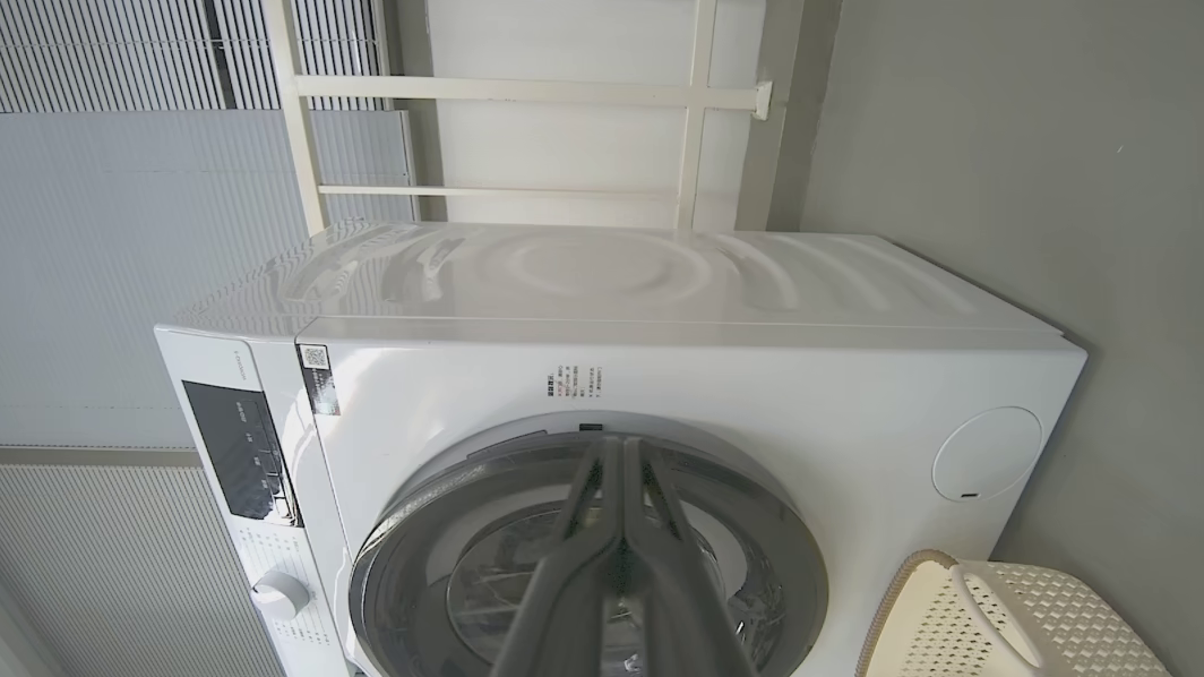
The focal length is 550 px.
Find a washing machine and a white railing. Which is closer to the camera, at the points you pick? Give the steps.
Washing machine: pixel (407, 371), depth: about 43.2 cm
White railing: pixel (694, 96), depth: about 101.3 cm
Compare the depths: 43.2 < 101.3
Closer: washing machine
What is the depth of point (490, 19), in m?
1.02
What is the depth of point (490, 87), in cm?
100.3
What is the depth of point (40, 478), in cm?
144.6
